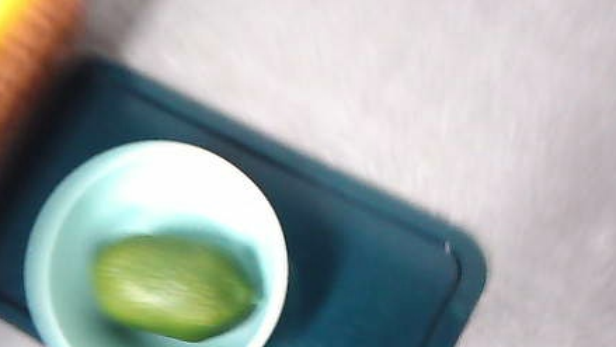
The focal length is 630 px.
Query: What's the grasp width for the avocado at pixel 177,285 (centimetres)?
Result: 4.7
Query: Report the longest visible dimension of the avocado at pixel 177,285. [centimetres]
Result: 8.1
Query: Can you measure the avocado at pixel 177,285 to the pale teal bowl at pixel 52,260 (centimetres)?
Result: 6.4
